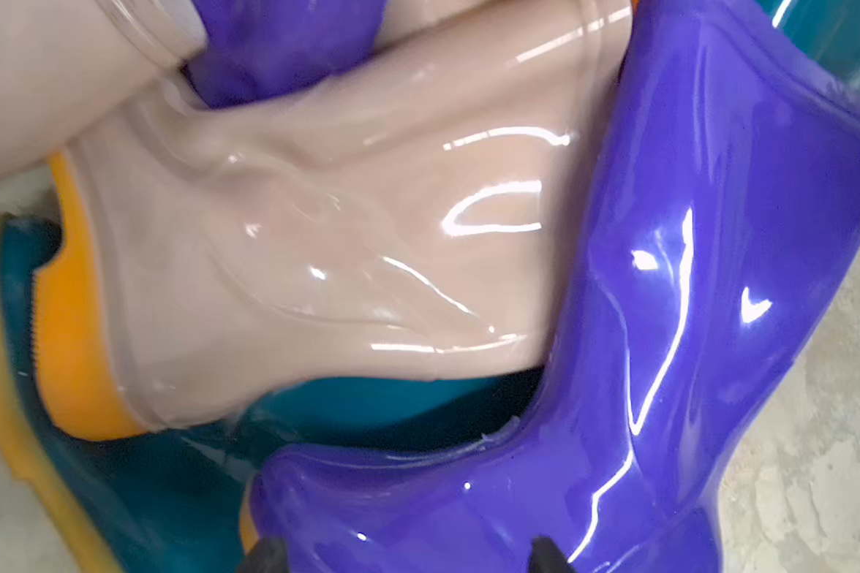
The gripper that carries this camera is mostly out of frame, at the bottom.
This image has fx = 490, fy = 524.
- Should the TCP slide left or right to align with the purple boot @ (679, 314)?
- right
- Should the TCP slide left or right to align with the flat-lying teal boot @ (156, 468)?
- left
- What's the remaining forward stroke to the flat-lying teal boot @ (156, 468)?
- about 10.1 cm
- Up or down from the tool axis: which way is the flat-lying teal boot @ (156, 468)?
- down
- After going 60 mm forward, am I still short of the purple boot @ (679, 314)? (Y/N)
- Y
